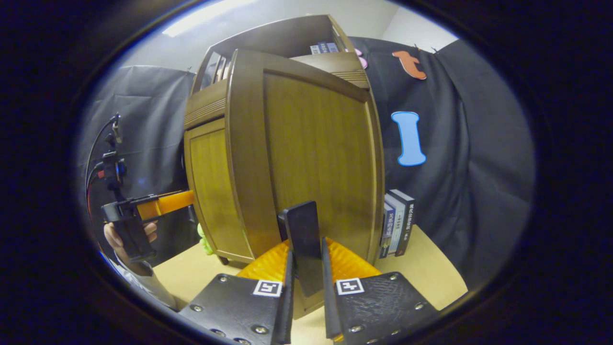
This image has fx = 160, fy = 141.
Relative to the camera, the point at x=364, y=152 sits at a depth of 11 in.
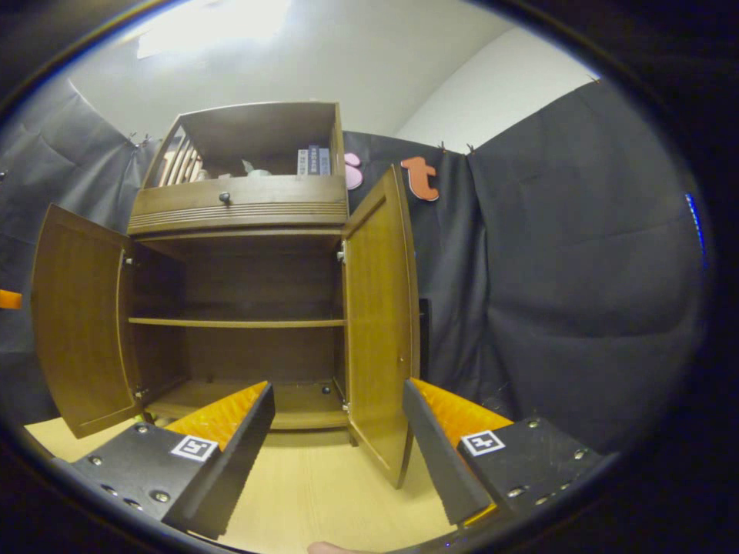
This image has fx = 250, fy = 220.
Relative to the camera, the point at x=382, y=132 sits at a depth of 92 in.
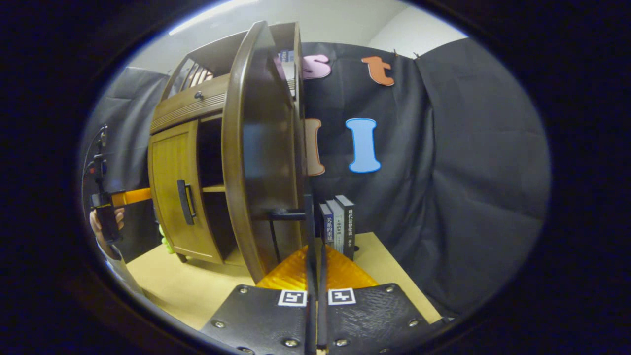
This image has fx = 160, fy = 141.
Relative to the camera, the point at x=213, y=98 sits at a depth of 12 in.
